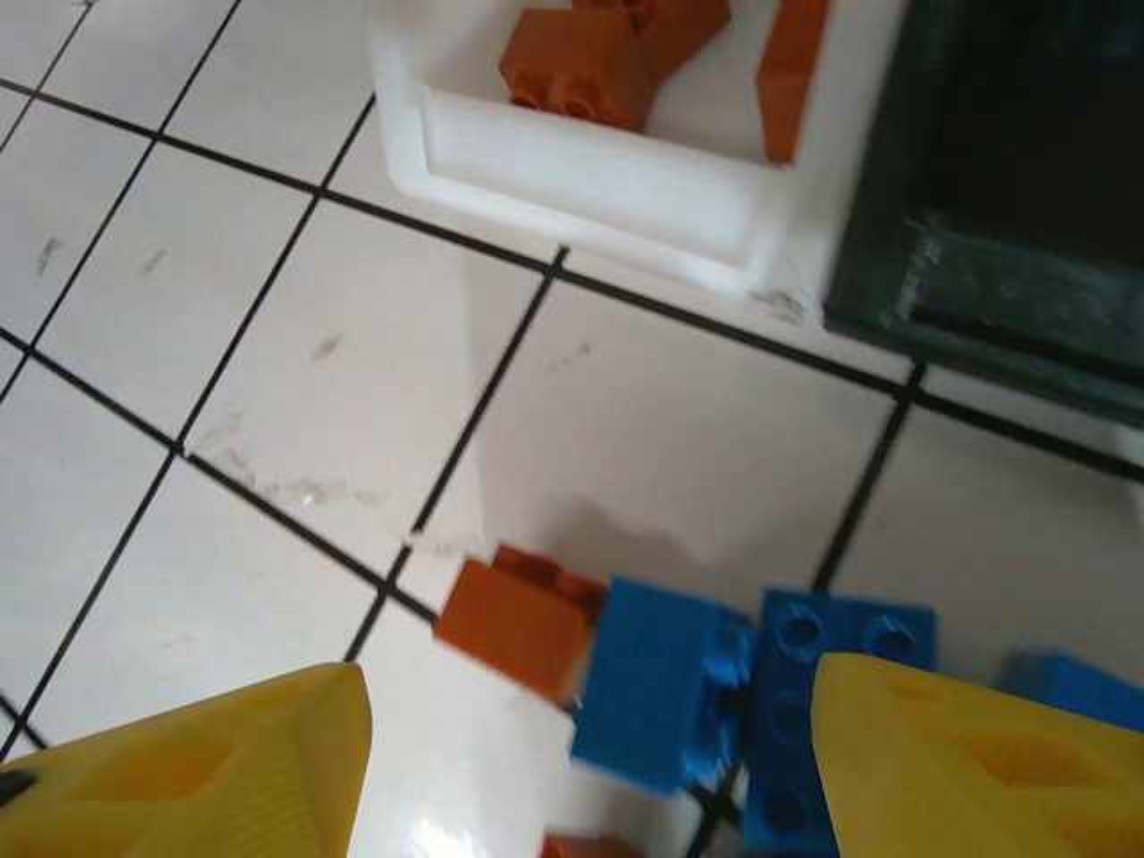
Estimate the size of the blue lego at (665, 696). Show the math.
Physical size ≈ 3.1 cm
Edge pixels: (644, 788), (689, 597)
Size in the image = √((689 - 644)² + (788 - 597)²) = 196 px
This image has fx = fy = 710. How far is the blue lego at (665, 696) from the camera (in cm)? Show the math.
Distance from the camera = focal length · physical size / size in the image = 710 · 3.1 / 196 = 11.2 cm
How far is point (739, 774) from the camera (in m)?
0.15
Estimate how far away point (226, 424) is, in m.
0.23
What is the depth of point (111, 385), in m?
0.26
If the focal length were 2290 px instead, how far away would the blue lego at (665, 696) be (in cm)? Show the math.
Distance from the camera = focal length · physical size / size in the image = 2290 · 3.1 / 196 = 36.2 cm
